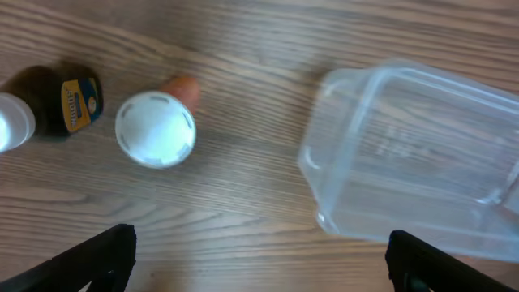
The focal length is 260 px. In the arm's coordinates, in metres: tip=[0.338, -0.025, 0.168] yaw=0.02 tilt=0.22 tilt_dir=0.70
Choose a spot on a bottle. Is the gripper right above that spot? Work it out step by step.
Bottle: at (51, 96)
Where the gripper would land: (229, 125)
Offset right in the image ~ -0.114 m
Offset up in the image ~ 0.039 m
Image right, in the arm's axes = (cos(yaw), sin(yaw)) = (cos(0.02), sin(0.02)) = (1.000, 0.020)
Image up, in the arm's axes = (-sin(yaw), cos(yaw)) = (-0.020, 1.000)
Move = offset right * image right + offset up * image up = -0.114 * (1.000, 0.020) + 0.039 * (-0.020, 1.000) = (-0.115, 0.037) m
New position = tip + move = (0.338, -0.025) + (-0.115, 0.037) = (0.223, 0.012) m
Length of the move = sqrt((-0.115)**2 + 0.037**2) = 0.121 m
Lined up (within 0.02 m)? 0.121 >= 0.02, so no
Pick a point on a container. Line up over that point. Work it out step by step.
Container: at (409, 151)
Where the gripper would land: (229, 125)
Offset right in the image ~ 0.208 m
Offset up in the image ~ -0.037 m
Image right, in the arm's axes = (cos(yaw), sin(yaw)) = (cos(0.02), sin(0.02)) = (1.000, 0.020)
Image up, in the arm's axes = (-sin(yaw), cos(yaw)) = (-0.020, 1.000)
Move = offset right * image right + offset up * image up = 0.208 * (1.000, 0.020) + (-0.037) * (-0.020, 1.000) = (0.209, -0.033) m
New position = tip + move = (0.338, -0.025) + (0.209, -0.033) = (0.547, -0.058) m
Length of the move = sqrt(0.209**2 + (-0.033)**2) = 0.212 m
Lined up before the move (within 0.02 m)? 0.212 >= 0.02, so no
